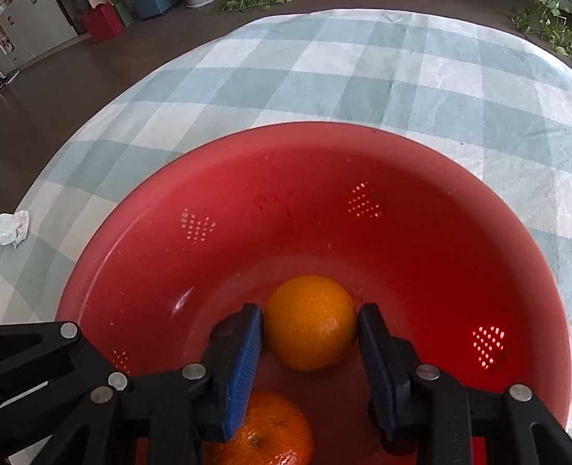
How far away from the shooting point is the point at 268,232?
0.16 meters

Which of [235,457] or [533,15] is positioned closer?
[235,457]

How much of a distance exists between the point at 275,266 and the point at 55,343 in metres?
0.11

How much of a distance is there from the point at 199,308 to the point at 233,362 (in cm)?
7.8

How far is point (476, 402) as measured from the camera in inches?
2.62

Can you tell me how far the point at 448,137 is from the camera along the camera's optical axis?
0.18m

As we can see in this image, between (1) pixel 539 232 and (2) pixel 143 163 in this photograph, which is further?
(2) pixel 143 163

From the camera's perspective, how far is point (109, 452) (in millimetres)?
51

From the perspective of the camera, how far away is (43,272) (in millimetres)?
202

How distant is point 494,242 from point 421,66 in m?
0.20

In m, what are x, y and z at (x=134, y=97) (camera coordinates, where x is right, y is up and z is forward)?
(-0.162, 0.141, 0.288)

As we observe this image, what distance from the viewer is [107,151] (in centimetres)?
24.9

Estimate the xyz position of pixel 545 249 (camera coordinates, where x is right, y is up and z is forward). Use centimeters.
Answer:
(14.3, -1.0, 13.4)

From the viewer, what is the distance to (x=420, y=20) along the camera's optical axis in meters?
0.26

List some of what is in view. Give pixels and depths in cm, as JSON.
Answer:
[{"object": "smooth orange", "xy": [311, 322], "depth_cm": 11.2}, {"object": "checked tabletop", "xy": [412, 68], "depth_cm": 22.4}, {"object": "red colander", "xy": [256, 178], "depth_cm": 14.2}, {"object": "dimpled mandarin", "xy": [274, 448], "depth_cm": 8.8}]

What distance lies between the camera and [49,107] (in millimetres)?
1649

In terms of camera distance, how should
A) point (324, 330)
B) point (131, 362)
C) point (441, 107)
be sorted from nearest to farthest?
point (324, 330), point (131, 362), point (441, 107)

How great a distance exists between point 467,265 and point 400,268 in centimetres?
3.5
